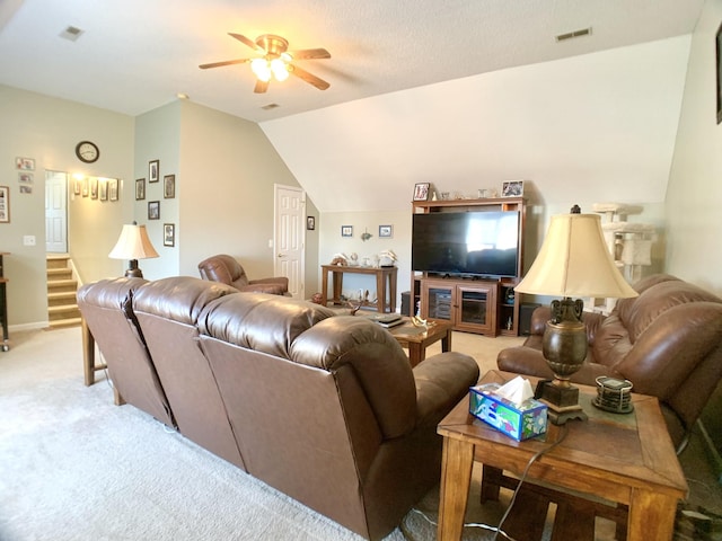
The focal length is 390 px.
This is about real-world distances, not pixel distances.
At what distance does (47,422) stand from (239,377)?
6.26ft

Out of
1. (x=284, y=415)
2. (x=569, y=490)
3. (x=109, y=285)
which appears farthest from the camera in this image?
(x=109, y=285)

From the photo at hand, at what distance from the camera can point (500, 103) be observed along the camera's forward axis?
4.30 meters

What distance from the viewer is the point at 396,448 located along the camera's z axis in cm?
143

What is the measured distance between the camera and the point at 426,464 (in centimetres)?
168

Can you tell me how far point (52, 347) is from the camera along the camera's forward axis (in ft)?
13.6

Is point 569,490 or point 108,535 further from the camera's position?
point 569,490

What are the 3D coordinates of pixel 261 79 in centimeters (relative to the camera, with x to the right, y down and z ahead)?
(-89, -171, 351)

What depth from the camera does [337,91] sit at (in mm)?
4676

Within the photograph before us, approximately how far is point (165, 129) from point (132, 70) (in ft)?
3.85

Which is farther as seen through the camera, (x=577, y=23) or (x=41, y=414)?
(x=577, y=23)

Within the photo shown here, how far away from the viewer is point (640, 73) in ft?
11.8

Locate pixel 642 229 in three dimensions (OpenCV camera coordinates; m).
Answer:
(2.84, -0.42, 3.96)

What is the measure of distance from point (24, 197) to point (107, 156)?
3.72 feet

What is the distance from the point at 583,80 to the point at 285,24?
9.31 ft

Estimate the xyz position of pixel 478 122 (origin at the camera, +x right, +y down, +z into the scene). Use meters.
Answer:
(1.38, -1.74, 4.60)

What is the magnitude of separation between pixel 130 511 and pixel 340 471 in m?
1.03

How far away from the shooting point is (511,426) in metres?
1.20

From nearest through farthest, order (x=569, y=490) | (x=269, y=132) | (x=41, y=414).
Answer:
(x=569, y=490), (x=41, y=414), (x=269, y=132)

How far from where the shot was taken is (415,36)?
3330mm

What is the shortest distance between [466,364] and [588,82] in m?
3.37

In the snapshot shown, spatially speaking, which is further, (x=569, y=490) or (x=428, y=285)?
(x=428, y=285)

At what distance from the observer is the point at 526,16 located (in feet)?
9.80
